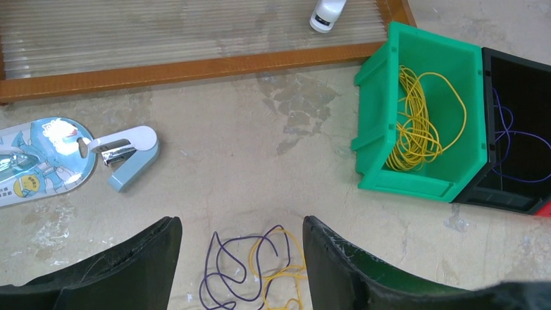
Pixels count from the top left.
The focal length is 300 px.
remaining stroke from the jaw tips to the green bin seen at column 427, row 52 ... 262 mm
remaining stroke from the jaw tips to the blue stapler ... 141 mm
remaining stroke from the jaw tips to the black bin seen at column 523, row 75 ... 262 mm
L/R of the green bin seen at column 427, row 52 w.r.t. gripper ... right
